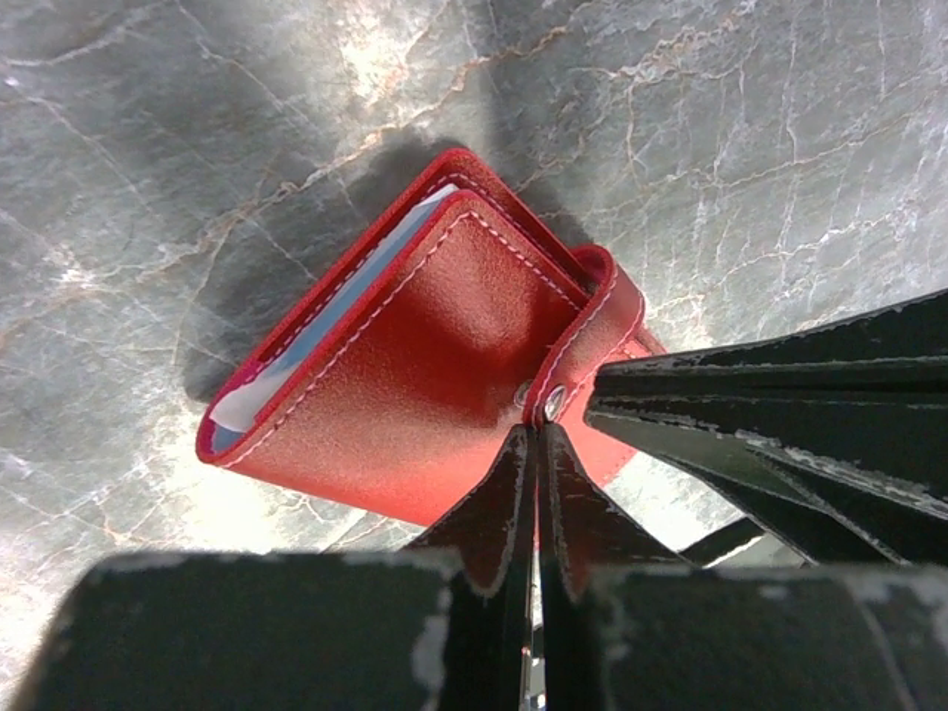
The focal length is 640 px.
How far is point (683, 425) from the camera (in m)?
0.116
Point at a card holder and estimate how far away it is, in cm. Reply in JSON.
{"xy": [482, 314], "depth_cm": 12.9}
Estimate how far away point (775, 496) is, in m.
0.129
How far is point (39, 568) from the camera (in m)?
0.134
